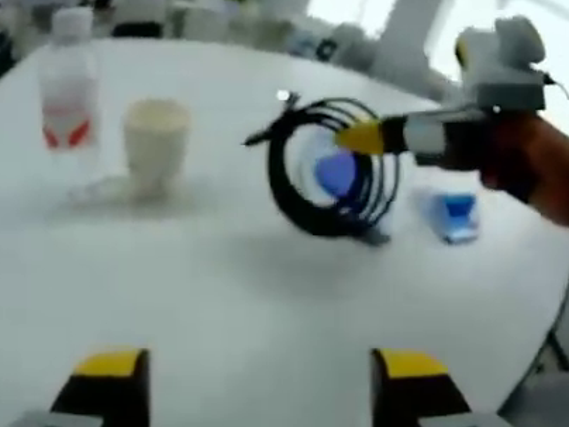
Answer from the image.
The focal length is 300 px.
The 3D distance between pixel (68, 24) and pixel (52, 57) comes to 2.7 centimetres.
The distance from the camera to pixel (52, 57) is 14.9 centimetres.
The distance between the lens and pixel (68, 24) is 14.1 centimetres.
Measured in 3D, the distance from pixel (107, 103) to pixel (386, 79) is 138.4 centimetres.
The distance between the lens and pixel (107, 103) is 38.7 centimetres.
